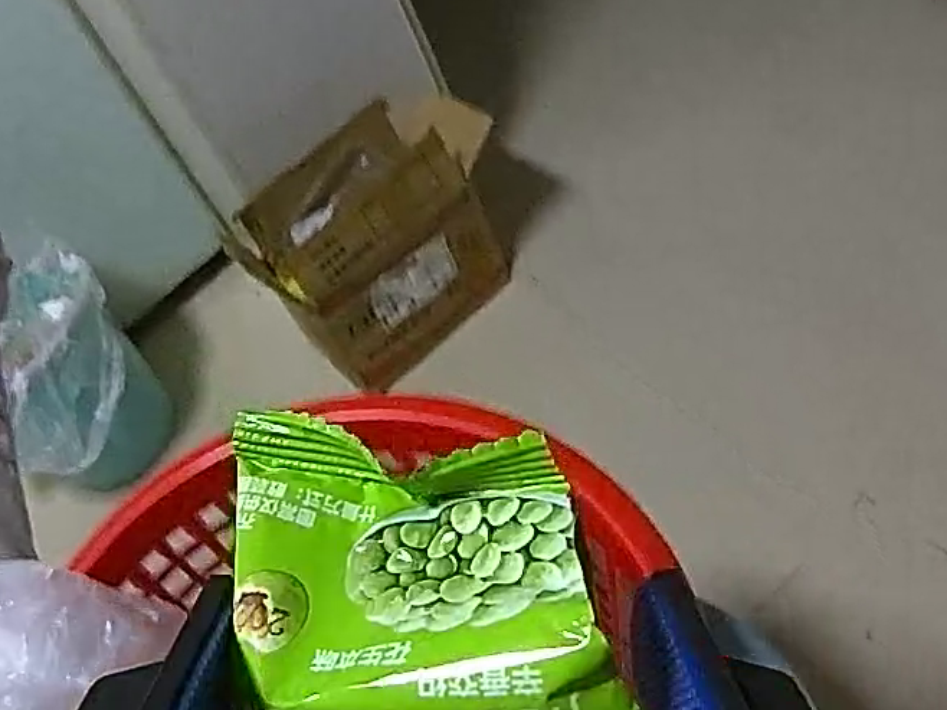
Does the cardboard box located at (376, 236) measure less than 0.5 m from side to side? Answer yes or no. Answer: yes
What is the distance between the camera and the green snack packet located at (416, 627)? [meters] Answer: 0.097 m
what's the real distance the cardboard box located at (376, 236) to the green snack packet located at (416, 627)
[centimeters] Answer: 97.2 cm
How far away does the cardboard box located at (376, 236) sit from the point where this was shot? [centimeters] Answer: 104.5 cm
